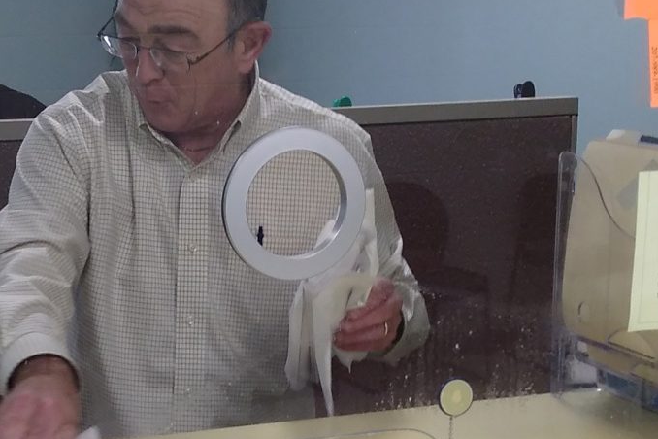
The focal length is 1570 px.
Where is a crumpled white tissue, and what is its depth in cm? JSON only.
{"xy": [331, 308], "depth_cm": 193.7}
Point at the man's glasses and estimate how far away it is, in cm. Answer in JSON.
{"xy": [155, 52], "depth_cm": 179.3}
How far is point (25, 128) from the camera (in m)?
1.789
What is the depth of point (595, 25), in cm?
197.4
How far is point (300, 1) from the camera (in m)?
1.818
